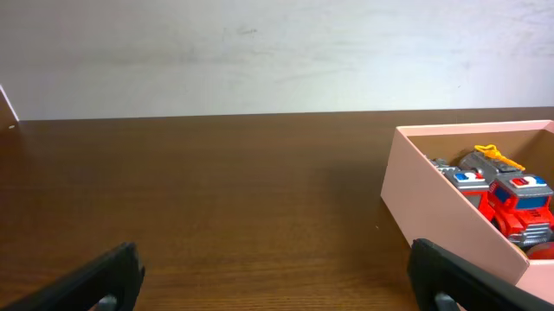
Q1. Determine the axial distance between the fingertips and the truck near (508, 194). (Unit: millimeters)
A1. approx. 161 millimeters

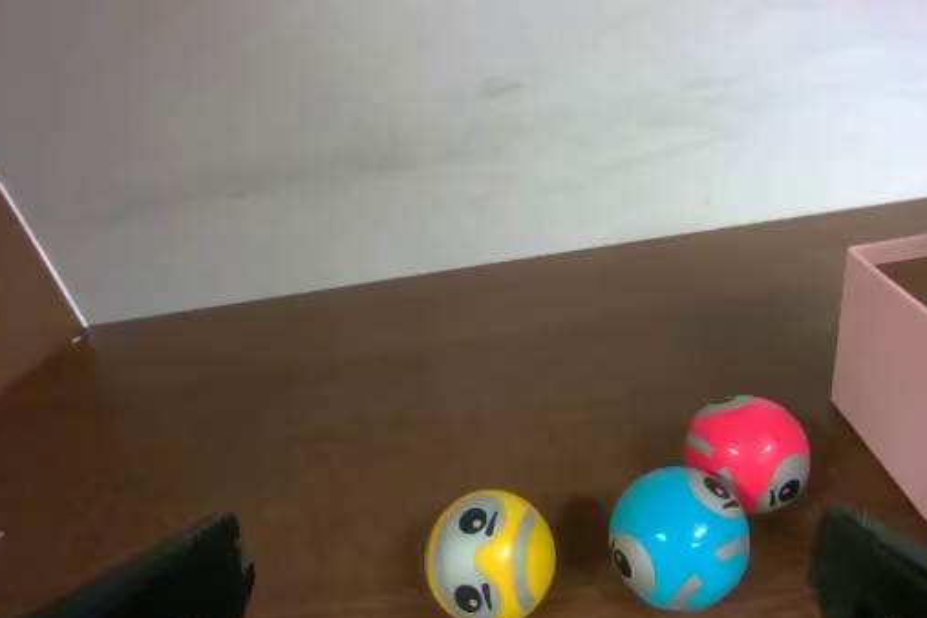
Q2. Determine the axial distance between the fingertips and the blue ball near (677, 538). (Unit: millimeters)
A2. approx. 103 millimeters

